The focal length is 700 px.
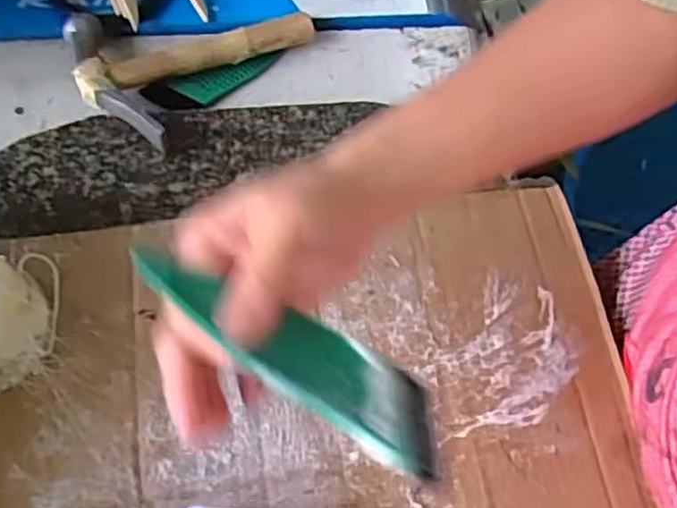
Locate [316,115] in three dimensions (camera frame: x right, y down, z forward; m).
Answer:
(-0.016, -0.101, 0.511)

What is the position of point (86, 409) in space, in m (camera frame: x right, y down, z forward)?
(-0.145, 0.089, 0.404)

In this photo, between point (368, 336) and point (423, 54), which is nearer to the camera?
point (368, 336)

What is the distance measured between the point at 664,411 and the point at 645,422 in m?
0.02

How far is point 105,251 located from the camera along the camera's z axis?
445mm

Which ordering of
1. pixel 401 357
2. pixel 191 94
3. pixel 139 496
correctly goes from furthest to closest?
pixel 191 94
pixel 401 357
pixel 139 496

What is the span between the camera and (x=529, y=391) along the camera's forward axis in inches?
16.93

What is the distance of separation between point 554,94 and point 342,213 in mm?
116

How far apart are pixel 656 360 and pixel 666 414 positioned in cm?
3.1

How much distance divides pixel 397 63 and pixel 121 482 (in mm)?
370

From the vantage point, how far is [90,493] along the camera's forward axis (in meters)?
0.39

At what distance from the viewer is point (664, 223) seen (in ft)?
1.56

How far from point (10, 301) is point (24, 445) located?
0.08 metres

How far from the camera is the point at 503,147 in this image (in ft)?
1.06

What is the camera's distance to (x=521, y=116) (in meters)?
0.32

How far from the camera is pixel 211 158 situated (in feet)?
1.61

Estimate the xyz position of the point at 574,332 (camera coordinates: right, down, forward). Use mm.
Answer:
(150, 49, 445)

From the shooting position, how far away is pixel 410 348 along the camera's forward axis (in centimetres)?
43.4

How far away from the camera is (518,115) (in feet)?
1.04

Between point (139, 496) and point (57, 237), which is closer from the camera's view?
point (139, 496)

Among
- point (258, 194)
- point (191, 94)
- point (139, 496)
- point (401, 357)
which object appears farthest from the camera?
point (191, 94)

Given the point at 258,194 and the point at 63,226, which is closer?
the point at 258,194

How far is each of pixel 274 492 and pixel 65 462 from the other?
0.12 metres
